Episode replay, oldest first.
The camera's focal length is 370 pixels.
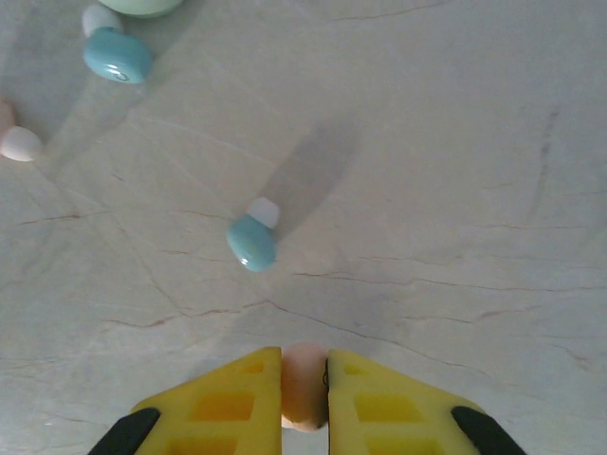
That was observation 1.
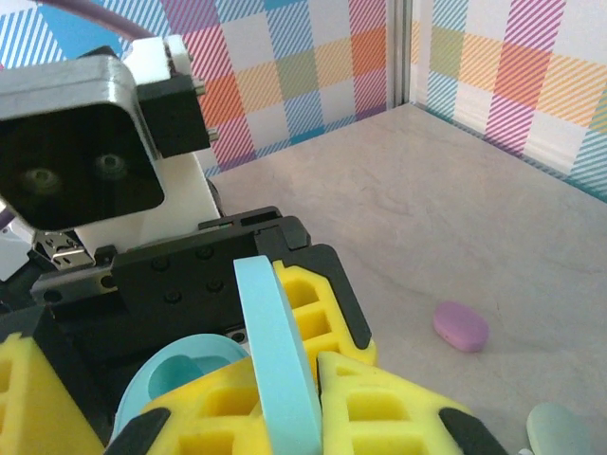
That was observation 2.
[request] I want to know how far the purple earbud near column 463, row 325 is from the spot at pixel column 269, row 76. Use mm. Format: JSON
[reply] {"result_mm": 594}
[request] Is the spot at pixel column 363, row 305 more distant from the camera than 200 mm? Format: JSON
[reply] {"result": true}
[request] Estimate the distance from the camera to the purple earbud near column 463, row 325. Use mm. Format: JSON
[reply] {"result_mm": 399}
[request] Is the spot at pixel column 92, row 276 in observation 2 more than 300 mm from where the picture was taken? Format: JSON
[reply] {"result": false}
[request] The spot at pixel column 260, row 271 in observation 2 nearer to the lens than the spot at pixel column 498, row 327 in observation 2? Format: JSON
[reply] {"result": true}
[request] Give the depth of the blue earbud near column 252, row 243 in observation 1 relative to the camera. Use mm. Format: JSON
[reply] {"result_mm": 137}
